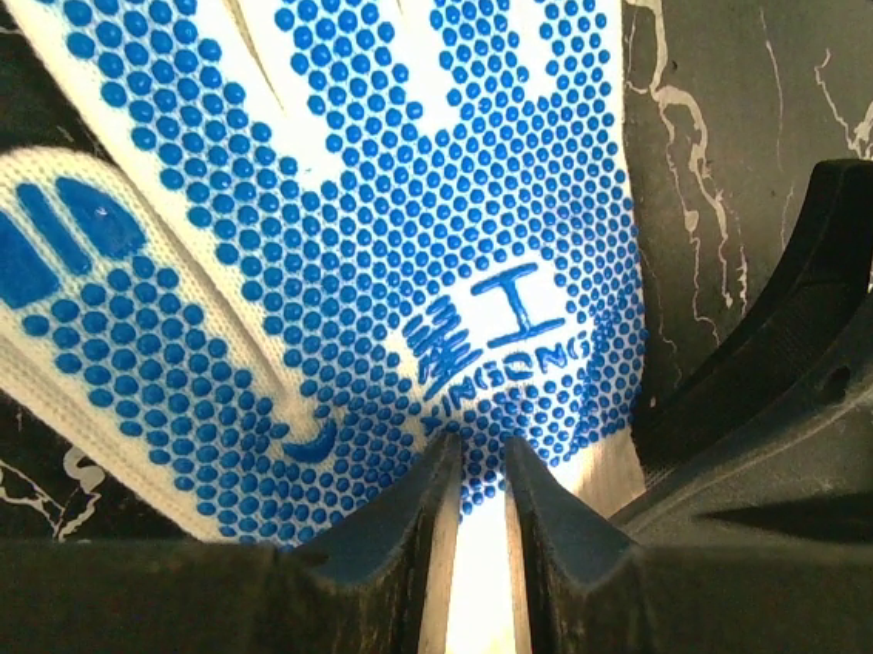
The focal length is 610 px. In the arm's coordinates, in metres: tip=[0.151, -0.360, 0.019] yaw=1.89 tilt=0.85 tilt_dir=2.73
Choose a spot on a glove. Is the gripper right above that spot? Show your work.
Glove: at (355, 247)
Where the gripper would land: (478, 447)
Error right in the picture ≈ -0.030 m
Error up in the picture ≈ 0.050 m
Picture right, in the arm's axes = (cos(yaw), sin(yaw)) = (cos(1.89), sin(1.89)) = (-0.314, 0.949)
Picture up, in the arm's axes = (-sin(yaw), cos(yaw)) = (-0.949, -0.314)
Move = error right × picture right + error up × picture up = -0.030 × (-0.314, 0.949) + 0.050 × (-0.949, -0.314) = (-0.038, -0.044) m
Goal = tip + move = (0.151, -0.360) + (-0.038, -0.044) = (0.113, -0.404) m
Distance to move = √((-0.038)² + (-0.044)²) = 0.058 m
Lined up (within 0.02 m)? 0.058 ≥ 0.02, so no
